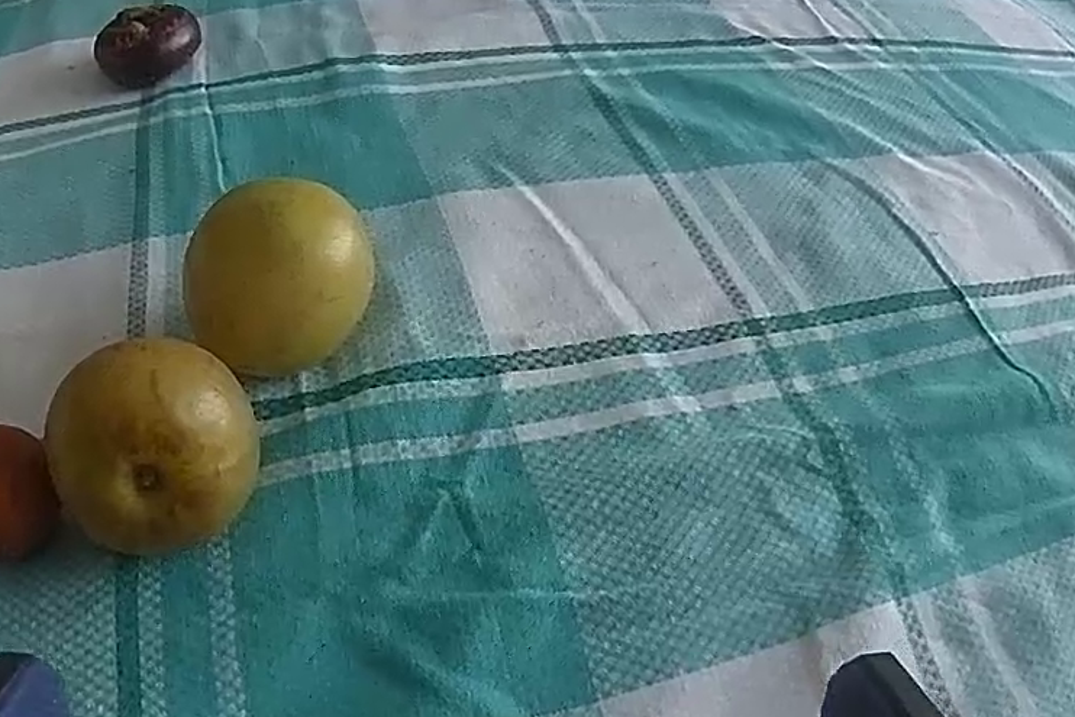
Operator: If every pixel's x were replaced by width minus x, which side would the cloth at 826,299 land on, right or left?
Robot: left
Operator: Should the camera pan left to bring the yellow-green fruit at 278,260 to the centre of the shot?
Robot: yes
